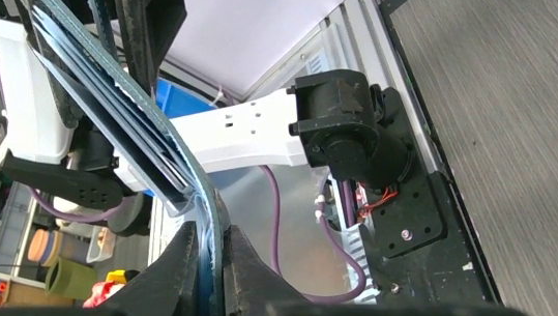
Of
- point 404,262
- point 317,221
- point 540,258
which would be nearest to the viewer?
point 540,258

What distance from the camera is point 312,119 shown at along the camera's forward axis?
0.406 metres

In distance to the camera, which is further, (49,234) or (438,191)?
(49,234)

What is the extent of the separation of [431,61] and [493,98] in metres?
0.096

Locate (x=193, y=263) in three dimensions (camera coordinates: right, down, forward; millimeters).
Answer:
(-20, 24, 100)

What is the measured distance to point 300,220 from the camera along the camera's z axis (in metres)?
0.589

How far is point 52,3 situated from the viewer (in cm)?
13.1

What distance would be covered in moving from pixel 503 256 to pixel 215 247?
0.349m

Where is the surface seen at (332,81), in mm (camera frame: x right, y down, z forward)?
(47, -69, 422)

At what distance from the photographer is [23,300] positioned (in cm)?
301.5

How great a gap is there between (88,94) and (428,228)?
377 millimetres

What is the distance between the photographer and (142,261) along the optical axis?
2.572 meters

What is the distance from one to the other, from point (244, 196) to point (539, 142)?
40.7cm

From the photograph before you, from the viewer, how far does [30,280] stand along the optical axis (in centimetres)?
315.8

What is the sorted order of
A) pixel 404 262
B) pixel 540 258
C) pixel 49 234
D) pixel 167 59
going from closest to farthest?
pixel 540 258 < pixel 404 262 < pixel 167 59 < pixel 49 234

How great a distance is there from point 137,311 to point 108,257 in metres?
3.242

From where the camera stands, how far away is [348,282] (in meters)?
0.495

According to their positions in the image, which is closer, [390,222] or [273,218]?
[390,222]

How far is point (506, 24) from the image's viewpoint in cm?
48.0

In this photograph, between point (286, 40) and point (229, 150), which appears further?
point (286, 40)

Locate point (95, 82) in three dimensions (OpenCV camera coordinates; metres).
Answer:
(-0.056, -0.023, 0.133)

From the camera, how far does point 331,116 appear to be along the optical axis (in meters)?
0.402

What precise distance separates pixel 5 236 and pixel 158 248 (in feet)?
10.291
